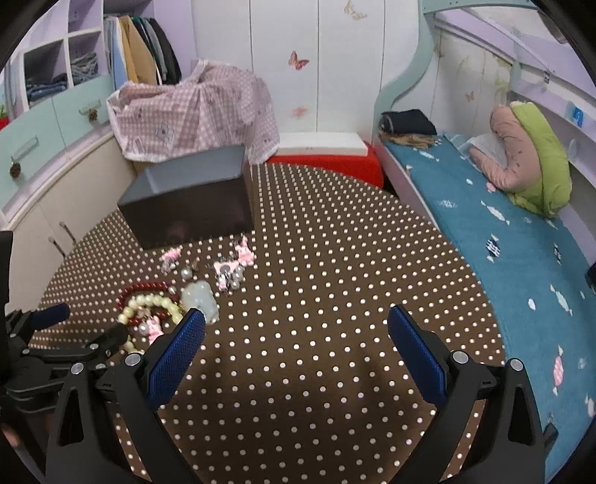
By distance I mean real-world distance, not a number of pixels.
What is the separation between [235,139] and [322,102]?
2.431ft

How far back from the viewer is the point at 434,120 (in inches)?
47.95

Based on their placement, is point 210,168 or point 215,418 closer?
point 215,418

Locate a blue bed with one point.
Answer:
(503,231)

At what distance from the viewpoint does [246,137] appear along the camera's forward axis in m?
0.99

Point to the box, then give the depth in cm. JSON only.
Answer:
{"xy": [190, 201], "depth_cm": 20.3}

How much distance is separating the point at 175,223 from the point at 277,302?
5.30 inches

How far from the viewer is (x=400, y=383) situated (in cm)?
12.9

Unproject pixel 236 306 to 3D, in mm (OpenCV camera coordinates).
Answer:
(-48, 49, 183)

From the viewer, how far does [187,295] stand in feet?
0.60

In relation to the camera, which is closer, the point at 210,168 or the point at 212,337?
the point at 212,337

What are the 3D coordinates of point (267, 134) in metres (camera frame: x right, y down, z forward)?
(-0.147, -0.630, 1.161)

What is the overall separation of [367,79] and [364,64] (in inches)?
4.07

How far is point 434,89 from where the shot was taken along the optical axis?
105.4 centimetres

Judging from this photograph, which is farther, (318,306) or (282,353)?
(318,306)

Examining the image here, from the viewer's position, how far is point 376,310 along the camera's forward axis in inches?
6.83

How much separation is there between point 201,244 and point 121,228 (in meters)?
0.16

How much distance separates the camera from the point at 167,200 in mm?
197

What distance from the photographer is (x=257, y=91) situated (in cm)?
101.1
